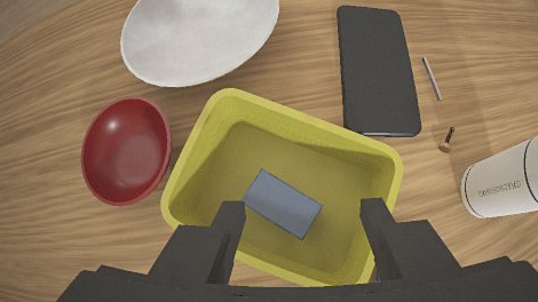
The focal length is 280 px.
How far off is the bowl located at [199, 24] from the hand's fingertips? About 22.9 centimetres
Teleop check — nudging the hand 20 centimetres forward, would it still be short of the bowl located at [126, 151]? Return a boolean. False
Fingertips: closer than 8 centimetres to the phone? Return a boolean. False
What's the spacing between the jaw tips and the bolt? About 15.8 centimetres
What side-to-side motion aligns the claw with the bowl located at [126, 151]? Left by 16.0 centimetres
Left or right: where is the block relative to the jaws? Left
